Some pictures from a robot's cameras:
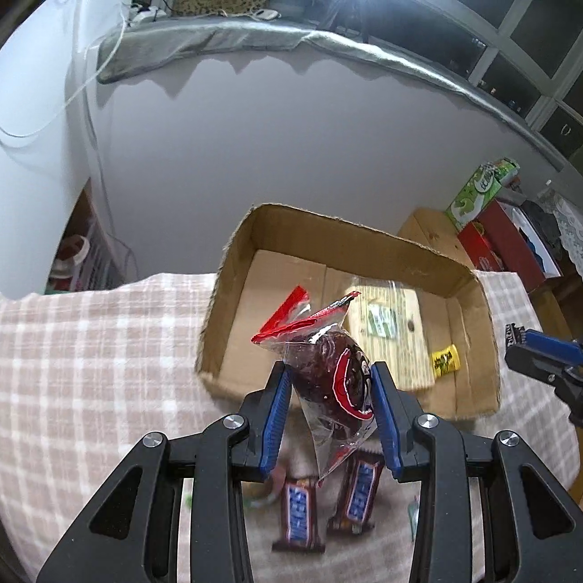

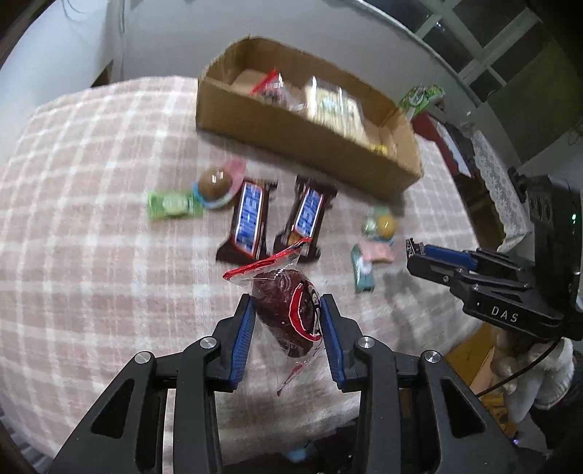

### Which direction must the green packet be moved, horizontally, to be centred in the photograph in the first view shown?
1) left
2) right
1

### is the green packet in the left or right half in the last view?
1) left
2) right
1

